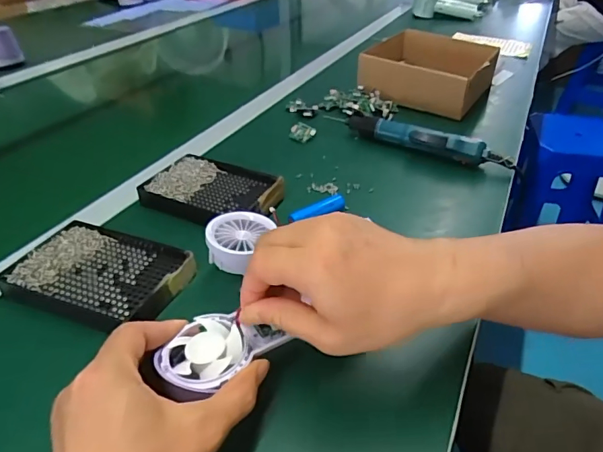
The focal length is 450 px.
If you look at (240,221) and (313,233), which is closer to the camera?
(313,233)

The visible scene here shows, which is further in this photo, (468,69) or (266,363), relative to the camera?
(468,69)

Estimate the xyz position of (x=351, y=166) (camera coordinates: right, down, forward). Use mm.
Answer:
(68, -79, 585)

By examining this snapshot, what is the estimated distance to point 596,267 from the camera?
0.324m

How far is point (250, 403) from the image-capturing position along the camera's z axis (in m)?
0.290

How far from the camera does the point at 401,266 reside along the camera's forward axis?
274 millimetres

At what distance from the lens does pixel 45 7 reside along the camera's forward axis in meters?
1.431

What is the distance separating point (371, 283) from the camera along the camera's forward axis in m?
0.266

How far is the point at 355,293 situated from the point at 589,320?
0.716ft

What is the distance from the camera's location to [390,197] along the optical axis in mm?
547

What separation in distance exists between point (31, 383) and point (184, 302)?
136 mm

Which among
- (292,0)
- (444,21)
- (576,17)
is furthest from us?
(576,17)

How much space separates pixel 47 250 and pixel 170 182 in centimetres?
14.1

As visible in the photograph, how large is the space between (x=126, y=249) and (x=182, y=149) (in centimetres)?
22.4

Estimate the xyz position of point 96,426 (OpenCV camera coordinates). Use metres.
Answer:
(-0.102, 0.101, 0.247)

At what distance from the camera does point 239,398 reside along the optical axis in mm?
286

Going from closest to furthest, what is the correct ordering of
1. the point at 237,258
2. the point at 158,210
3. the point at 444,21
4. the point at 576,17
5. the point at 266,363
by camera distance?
the point at 266,363, the point at 237,258, the point at 158,210, the point at 444,21, the point at 576,17

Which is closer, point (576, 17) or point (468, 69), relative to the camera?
point (468, 69)

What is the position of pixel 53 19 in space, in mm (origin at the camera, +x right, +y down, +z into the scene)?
(-726, -615, 1412)

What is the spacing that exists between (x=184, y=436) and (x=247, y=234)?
0.632ft

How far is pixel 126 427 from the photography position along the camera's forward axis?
248 millimetres

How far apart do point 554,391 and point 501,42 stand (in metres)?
0.824

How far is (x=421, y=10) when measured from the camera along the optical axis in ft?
4.068
